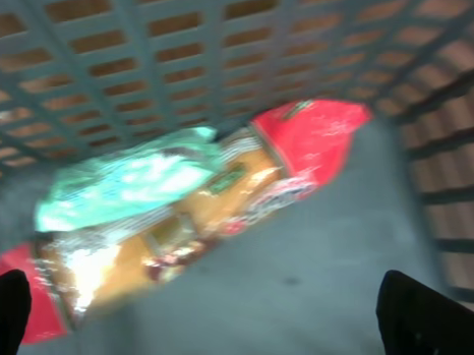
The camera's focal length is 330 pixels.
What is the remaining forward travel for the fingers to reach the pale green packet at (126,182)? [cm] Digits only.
12.5
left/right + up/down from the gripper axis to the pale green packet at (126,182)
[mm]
left by 48 / down by 31
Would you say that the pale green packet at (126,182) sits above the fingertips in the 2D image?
yes
